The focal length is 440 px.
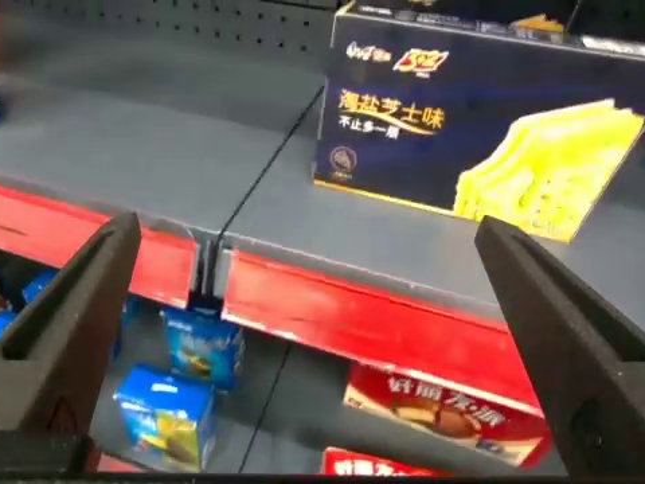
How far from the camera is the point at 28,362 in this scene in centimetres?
6.9

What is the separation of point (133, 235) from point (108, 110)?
29.4cm

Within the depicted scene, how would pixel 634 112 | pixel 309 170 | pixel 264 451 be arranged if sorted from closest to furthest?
pixel 634 112 < pixel 309 170 < pixel 264 451

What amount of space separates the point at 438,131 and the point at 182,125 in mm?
202

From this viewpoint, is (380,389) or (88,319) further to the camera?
(380,389)

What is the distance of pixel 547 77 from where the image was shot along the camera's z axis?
25.2 cm

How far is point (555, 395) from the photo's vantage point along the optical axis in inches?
3.70

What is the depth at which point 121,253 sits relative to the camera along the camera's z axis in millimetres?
103

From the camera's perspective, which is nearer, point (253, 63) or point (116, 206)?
point (116, 206)

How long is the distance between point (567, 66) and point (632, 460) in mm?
230

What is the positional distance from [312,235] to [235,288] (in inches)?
2.21

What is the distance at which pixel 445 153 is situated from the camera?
290 mm

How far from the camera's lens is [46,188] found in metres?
0.268

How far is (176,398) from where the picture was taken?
474 millimetres

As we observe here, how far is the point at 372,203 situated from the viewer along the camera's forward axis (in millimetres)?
307

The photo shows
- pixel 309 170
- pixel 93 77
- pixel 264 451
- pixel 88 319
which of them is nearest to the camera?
pixel 88 319

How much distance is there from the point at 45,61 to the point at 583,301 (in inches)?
19.45

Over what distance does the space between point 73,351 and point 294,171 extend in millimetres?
257

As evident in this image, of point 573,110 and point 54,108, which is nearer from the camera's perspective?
point 573,110

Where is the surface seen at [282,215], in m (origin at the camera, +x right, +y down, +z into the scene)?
(-0.026, -0.017, 0.280)

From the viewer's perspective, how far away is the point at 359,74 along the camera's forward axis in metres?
0.267

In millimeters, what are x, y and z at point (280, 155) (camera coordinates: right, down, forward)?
(-34, -67, 337)

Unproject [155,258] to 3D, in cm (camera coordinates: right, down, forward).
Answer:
(-10.3, 1.0, 26.1)
